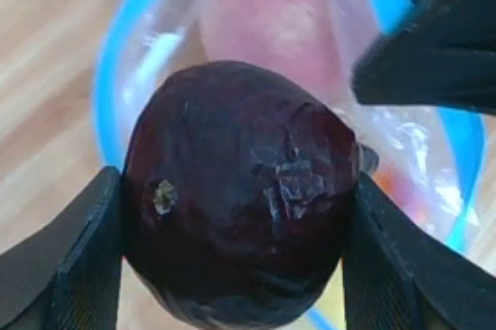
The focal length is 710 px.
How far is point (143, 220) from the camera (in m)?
0.130
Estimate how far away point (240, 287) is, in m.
0.125
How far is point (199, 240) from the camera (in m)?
0.125
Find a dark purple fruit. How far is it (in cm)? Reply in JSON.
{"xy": [238, 199], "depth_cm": 12.4}
